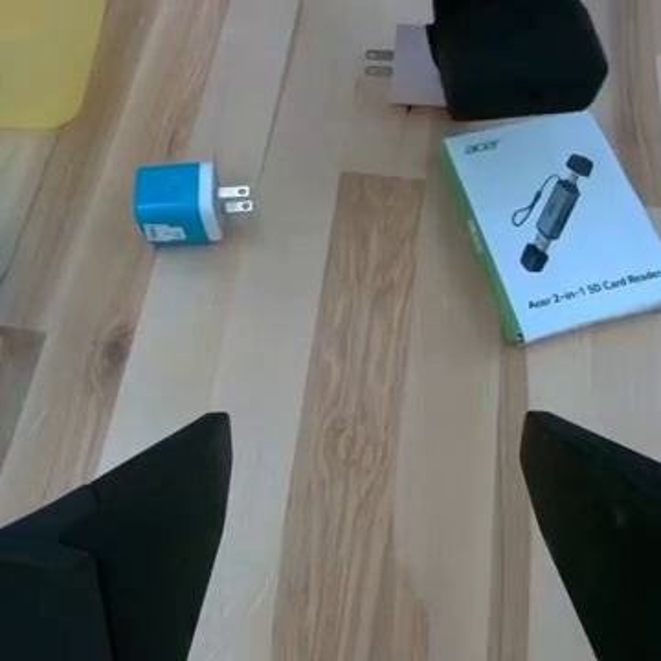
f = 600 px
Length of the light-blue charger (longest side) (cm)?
Around 5.8 centimetres
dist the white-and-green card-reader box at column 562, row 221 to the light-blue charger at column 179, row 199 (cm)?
Around 19.1 centimetres
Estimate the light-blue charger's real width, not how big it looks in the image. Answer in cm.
Around 3.8 centimetres
